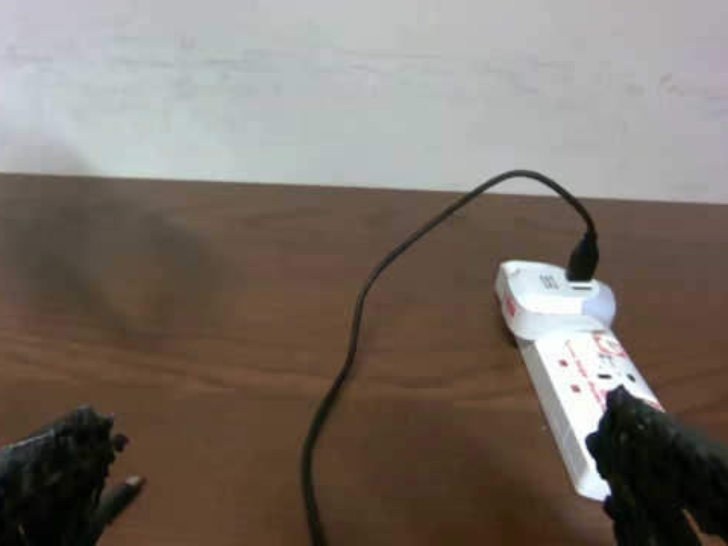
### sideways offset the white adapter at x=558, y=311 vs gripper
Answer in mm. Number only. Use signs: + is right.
149

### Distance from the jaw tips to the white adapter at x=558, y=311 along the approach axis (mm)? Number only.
224

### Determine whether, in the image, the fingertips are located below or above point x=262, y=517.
above

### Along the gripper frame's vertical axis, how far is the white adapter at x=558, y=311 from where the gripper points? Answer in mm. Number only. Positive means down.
94

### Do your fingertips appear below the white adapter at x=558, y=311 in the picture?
yes

